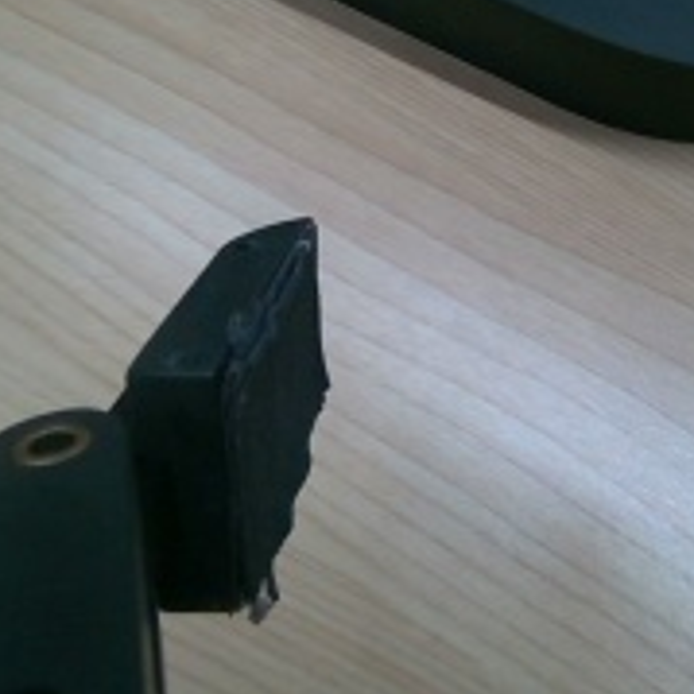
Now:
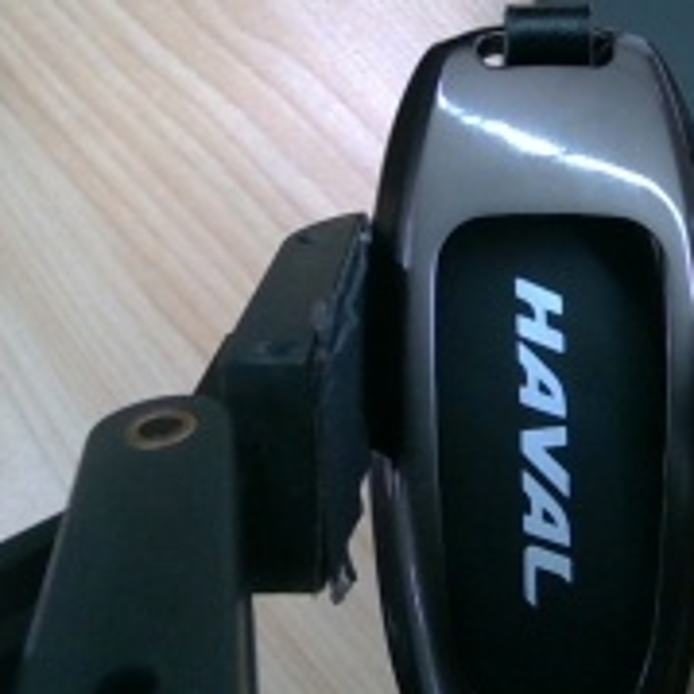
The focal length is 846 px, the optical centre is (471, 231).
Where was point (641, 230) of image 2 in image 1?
moved
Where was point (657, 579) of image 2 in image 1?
moved
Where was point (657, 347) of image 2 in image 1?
moved
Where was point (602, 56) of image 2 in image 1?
moved
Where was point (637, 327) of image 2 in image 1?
moved
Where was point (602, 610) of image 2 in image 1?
moved
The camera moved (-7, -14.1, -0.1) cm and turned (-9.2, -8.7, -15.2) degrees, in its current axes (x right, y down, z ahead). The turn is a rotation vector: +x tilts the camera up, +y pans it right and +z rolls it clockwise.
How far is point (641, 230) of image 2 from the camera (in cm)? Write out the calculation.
Same point in image 1: it moved, so can't triangulate
Depth by eye ≈ 8.8 cm
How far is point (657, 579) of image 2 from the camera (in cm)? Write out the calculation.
Same point in image 1: it moved, so can't triangulate
Depth by eye ≈ 8.4 cm
